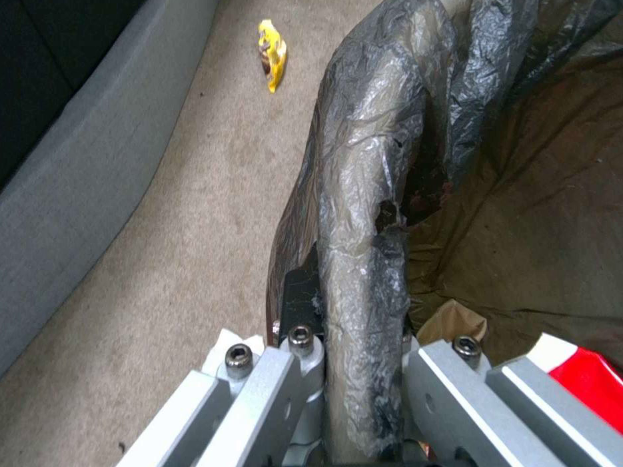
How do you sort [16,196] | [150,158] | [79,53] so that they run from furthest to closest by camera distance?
1. [150,158]
2. [79,53]
3. [16,196]

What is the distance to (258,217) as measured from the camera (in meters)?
0.62

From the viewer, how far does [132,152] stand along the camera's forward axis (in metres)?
0.61

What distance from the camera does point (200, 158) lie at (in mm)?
700

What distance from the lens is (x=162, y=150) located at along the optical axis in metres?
0.71

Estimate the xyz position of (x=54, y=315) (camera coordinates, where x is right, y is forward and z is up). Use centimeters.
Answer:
(-43.6, 54.5, -10.5)

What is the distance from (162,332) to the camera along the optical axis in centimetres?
52.4

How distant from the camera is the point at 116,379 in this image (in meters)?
0.49

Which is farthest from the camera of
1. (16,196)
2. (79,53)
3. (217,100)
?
(217,100)

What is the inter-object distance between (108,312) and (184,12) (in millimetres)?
532

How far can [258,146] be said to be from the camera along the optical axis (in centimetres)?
70.7

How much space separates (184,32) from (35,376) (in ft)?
1.97

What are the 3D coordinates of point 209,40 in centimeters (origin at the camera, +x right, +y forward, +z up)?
(-28.5, 90.7, 40.3)

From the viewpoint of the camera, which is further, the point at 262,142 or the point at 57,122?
the point at 262,142

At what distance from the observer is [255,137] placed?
2.366 feet

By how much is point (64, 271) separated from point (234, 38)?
2.036ft

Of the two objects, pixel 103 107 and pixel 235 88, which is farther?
pixel 235 88

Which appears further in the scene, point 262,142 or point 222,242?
point 262,142

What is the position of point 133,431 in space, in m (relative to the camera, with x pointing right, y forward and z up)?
(-0.254, 0.459, -0.212)

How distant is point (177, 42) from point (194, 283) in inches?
17.13

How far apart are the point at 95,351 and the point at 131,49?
40.1 centimetres

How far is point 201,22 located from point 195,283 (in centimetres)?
58.0

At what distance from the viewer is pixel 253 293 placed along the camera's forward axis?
54.6 cm
